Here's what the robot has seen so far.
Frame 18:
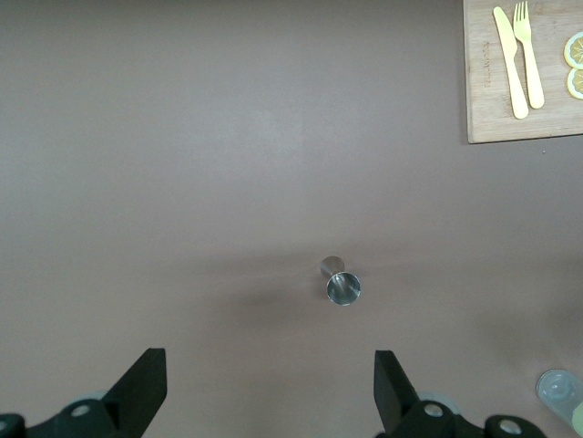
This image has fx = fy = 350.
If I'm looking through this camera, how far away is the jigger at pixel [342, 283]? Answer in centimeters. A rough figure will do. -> roughly 50 centimetres
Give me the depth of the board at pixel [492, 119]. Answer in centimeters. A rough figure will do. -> roughly 56 centimetres
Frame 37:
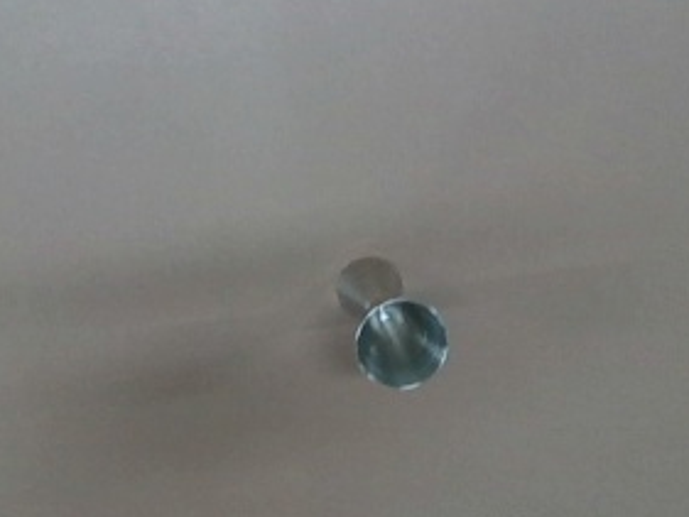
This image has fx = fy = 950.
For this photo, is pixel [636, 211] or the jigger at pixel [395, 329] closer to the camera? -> the jigger at pixel [395, 329]
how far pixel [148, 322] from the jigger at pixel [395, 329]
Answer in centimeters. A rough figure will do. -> roughly 17 centimetres
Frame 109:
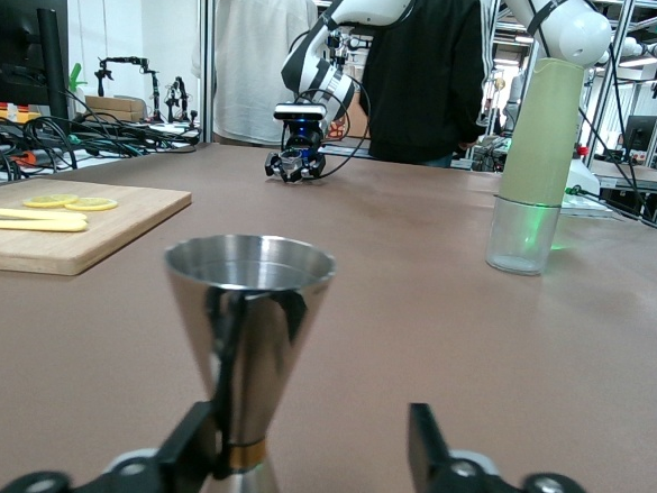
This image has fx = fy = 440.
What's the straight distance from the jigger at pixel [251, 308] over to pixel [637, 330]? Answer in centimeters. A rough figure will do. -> roughly 41 centimetres
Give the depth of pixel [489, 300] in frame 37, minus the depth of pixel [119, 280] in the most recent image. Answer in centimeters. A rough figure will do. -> 23 centimetres
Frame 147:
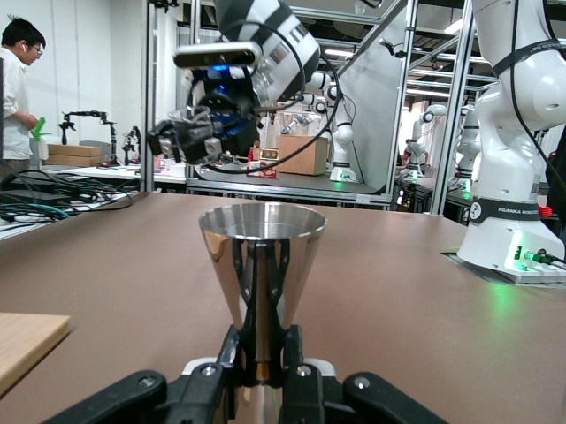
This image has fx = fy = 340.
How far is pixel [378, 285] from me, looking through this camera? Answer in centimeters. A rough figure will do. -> roughly 59 centimetres
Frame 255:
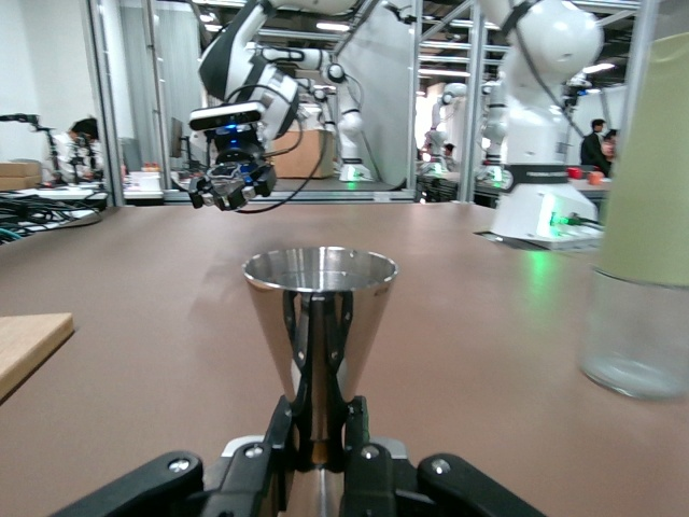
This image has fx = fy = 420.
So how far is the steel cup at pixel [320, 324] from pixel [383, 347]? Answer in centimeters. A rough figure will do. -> roughly 26 centimetres
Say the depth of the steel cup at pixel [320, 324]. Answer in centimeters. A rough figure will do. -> roughly 11 centimetres
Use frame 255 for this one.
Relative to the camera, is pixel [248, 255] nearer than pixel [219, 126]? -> no
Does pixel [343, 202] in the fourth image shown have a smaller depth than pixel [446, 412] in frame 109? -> no
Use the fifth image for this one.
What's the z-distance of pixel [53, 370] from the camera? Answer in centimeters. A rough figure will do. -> roughly 32 centimetres
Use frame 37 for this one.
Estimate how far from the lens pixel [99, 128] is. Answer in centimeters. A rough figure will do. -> roughly 56 centimetres
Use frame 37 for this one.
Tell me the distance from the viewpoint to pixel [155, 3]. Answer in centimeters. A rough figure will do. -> roughly 55 centimetres
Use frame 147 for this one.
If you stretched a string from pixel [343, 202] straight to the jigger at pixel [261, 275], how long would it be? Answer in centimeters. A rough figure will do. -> roughly 190 centimetres
